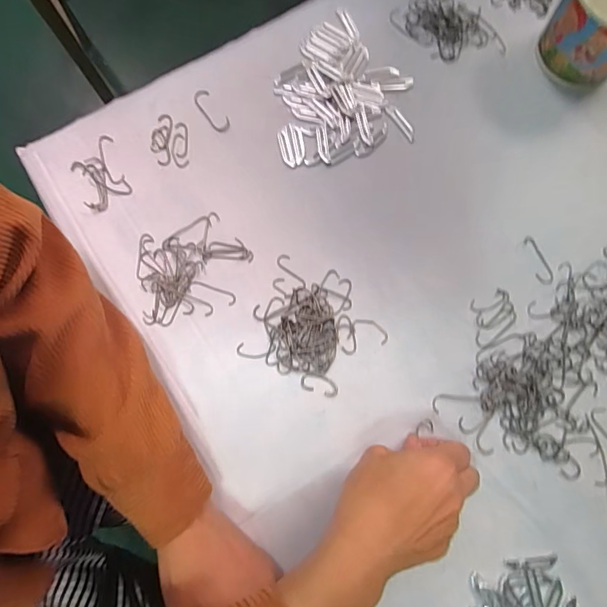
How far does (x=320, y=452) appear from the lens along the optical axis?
34.0 centimetres

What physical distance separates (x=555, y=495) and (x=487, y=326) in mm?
145

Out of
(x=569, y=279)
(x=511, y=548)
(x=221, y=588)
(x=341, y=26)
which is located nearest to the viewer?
(x=221, y=588)

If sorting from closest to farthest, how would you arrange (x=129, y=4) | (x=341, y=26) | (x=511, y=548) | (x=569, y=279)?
(x=511, y=548)
(x=569, y=279)
(x=341, y=26)
(x=129, y=4)

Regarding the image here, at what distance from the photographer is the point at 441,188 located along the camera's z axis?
0.379 metres

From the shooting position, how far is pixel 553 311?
362mm

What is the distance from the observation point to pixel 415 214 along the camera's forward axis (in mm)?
377

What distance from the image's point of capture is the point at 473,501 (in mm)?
335

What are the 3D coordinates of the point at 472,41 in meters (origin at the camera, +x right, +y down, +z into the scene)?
(0.166, -0.258, 0.405)

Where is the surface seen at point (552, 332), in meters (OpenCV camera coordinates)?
(0.216, 0.025, 0.357)

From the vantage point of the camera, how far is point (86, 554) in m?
0.433

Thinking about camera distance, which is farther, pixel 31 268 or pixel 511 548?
pixel 511 548

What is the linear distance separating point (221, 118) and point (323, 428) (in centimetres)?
29.8

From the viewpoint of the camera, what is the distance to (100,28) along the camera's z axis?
1.277 m

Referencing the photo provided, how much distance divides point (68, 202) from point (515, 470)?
17.65 inches

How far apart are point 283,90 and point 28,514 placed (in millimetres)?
418

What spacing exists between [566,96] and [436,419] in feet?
1.091

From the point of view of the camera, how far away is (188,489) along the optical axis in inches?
11.49

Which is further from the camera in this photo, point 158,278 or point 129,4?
point 129,4

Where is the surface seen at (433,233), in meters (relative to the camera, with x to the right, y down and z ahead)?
(0.119, -0.064, 0.375)

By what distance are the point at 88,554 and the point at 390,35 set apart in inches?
24.47

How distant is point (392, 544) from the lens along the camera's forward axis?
241mm

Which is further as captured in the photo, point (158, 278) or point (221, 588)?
point (158, 278)
